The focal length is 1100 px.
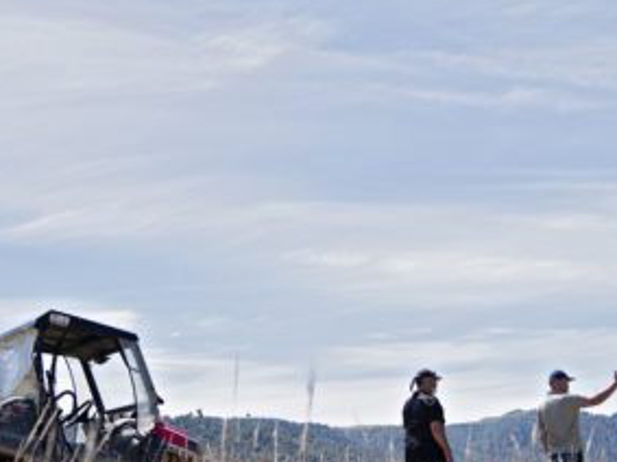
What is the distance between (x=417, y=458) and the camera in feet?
33.9

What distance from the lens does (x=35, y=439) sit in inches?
362

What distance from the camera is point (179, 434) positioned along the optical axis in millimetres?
10629

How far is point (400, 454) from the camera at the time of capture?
1079cm

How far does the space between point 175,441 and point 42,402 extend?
4.14 feet

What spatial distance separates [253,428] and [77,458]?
7.44 ft

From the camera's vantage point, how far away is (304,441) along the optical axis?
6.77m

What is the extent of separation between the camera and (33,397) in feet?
33.4

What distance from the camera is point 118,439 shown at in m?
10.2

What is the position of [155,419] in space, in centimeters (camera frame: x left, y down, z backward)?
(144, 179, -1070)

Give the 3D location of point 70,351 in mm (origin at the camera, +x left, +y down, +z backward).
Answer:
(2292, 1174, -10972)

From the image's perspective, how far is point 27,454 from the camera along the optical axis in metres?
9.31

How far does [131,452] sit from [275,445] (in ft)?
8.88

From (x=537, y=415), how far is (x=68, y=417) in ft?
15.8

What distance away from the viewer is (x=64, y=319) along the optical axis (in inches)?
406

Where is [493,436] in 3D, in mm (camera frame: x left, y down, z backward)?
(-2110, 2340, -12477)
